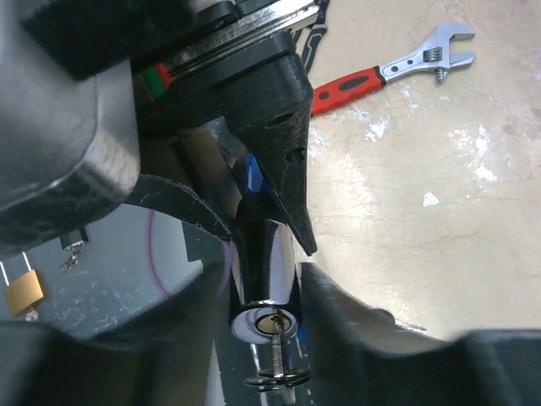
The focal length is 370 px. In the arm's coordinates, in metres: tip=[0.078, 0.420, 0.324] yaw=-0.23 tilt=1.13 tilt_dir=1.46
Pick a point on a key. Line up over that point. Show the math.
Key: at (276, 342)
Where the gripper would land: (259, 272)
Offset right in the picture ≈ 0.010 m
Offset up in the picture ≈ -0.025 m
Picture right, in the arm's axes = (cos(yaw), sin(yaw)) = (cos(-0.23), sin(-0.23)) = (0.974, -0.228)
Picture up, in the arm's axes = (-sin(yaw), cos(yaw)) = (0.228, 0.974)
Move = offset right × picture right + offset up × picture up = 0.010 × (0.974, -0.228) + (-0.025) × (0.228, 0.974) = (0.004, -0.027) m
New position = tip + move = (0.078, 0.420) + (0.004, -0.027) = (0.082, 0.393) m
Length of the move = √(0.004² + (-0.027)²) = 0.027 m
Already lined up (within 0.02 m)? 0.027 ≥ 0.02, so no
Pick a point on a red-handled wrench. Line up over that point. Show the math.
Red-handled wrench: at (390, 68)
Where the gripper would land: (259, 272)
Offset right in the picture ≈ 0.103 m
Offset up in the picture ≈ 0.294 m
Picture right, in the arm's axes = (cos(yaw), sin(yaw)) = (cos(-0.23), sin(-0.23)) = (0.974, -0.228)
Picture up, in the arm's axes = (-sin(yaw), cos(yaw)) = (0.228, 0.974)
Move = offset right × picture right + offset up × picture up = 0.103 × (0.974, -0.228) + 0.294 × (0.228, 0.974) = (0.167, 0.263) m
New position = tip + move = (0.078, 0.420) + (0.167, 0.263) = (0.245, 0.683) m
Length of the move = √(0.167² + 0.263²) = 0.312 m
Already lined up (within 0.02 m)? 0.312 ≥ 0.02, so no
